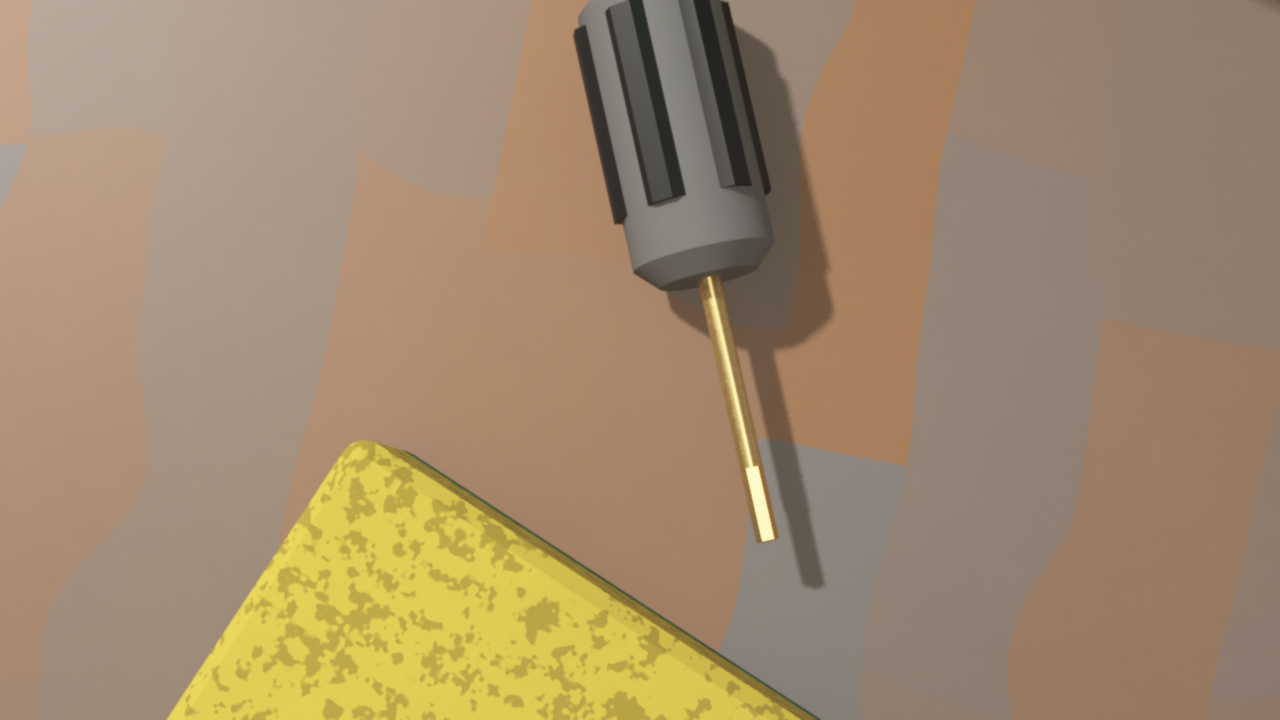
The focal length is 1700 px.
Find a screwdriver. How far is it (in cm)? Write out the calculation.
Location: (684, 171)
Endpoints: (642, 278), (768, 251)
Apparent size = √((768 − 642)² + (278 − 251)²) = 129 px
Real size ≈ 1.7 cm
Depth = focal length × real size ÷ apparent size = 1700 × 1.7 ÷ 129 = 22.4 cm
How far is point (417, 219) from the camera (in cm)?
24.2
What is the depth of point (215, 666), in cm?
20.5
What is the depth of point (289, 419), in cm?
23.9
